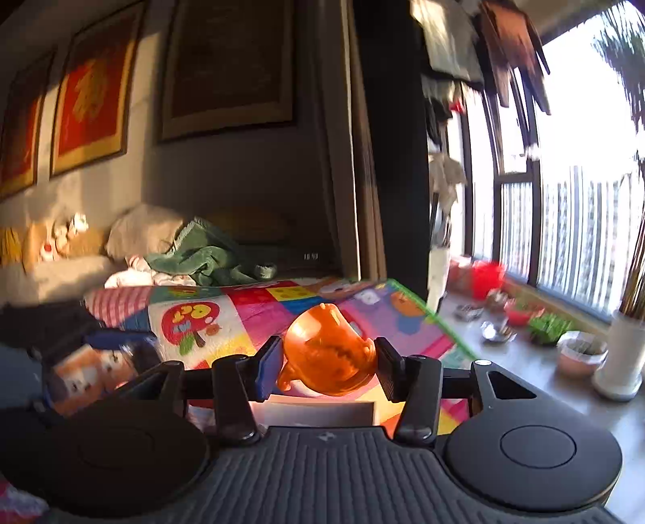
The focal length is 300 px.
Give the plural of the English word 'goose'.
Geese
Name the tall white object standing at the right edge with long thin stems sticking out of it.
A white vase
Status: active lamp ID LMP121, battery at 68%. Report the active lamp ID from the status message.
The active lamp ID is LMP121.
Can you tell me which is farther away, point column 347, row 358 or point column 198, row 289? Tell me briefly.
That's point column 198, row 289.
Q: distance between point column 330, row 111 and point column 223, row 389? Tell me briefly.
Around 83.6 centimetres, point to point.
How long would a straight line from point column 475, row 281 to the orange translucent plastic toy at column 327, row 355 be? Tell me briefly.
Roughly 288.1 centimetres.
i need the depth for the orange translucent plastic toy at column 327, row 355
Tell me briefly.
About 12.7 centimetres.
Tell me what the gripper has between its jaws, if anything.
A shiny orange plastic object
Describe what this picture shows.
A black gripper holds an orange plastic object over a colourful patterned cover in a room with framed pictures, a sofa with soft toys and a large window looking out on tall buildings.
